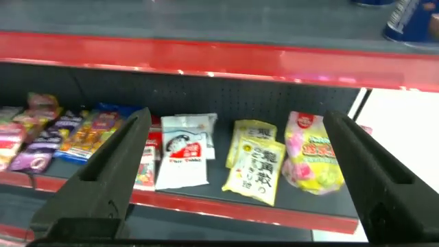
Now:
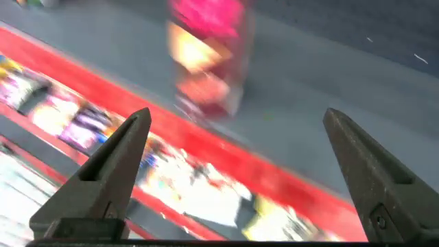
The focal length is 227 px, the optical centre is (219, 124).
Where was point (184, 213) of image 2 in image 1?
[159, 192]
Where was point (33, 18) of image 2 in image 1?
out of view
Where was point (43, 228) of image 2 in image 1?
on the gripper
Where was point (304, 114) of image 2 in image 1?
[203, 18]
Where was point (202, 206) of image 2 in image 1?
[174, 179]
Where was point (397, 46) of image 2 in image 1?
out of view
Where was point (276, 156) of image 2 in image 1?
[180, 36]
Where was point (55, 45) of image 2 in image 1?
out of view
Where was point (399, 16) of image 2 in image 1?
out of view
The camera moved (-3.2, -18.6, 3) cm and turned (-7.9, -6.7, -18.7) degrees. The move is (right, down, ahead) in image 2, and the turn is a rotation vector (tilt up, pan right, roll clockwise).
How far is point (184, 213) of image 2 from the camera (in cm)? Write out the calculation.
In image 1: (159, 192)
Lens distortion: small
Without the rotation = (159, 192) rotated by (7.9, 6.7, 18.7) degrees = (175, 141)
Disparity in y = 141 - 213 = -72 px
Pixels from centre = 141 - 124 = 17 px
Depth = (focal length · move down - pixels from centre · move ahead) / disparity = (227 · (-18.6) - 17 · 3) / (-72) = (-4222.2 - 51) / (-72) = -4273.2 / (-72) = 59.3 cm
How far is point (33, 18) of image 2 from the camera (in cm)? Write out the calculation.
In image 1: out of view, so can't triangulate
Estimated depth ≈ 32.2 cm
